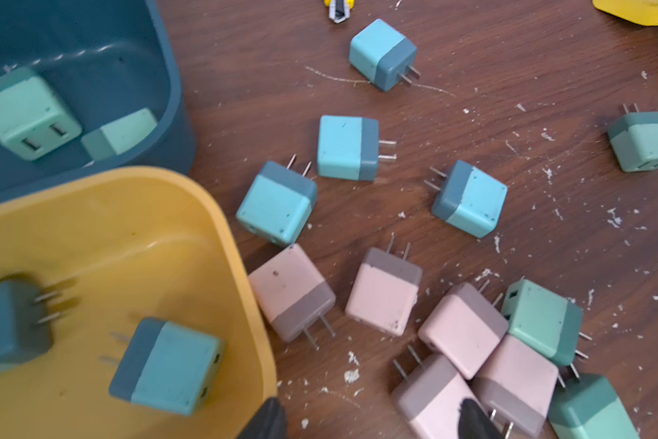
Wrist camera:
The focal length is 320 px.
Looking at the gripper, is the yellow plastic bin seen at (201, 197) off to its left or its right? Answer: Left.
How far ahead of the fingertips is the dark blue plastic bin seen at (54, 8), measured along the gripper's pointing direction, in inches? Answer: 8.3 in.
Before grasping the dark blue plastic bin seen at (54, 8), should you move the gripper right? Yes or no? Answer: No.
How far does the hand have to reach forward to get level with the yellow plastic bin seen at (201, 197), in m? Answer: 0.096 m.
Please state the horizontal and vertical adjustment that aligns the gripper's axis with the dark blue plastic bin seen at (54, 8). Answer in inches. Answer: Left by 8.9 in / up by 4.4 in.
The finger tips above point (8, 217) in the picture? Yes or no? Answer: No.
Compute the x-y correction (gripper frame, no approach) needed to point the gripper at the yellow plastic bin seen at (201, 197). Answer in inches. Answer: Left by 3.5 in / up by 0.8 in.
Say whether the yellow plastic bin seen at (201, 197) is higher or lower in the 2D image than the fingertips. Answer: Higher.
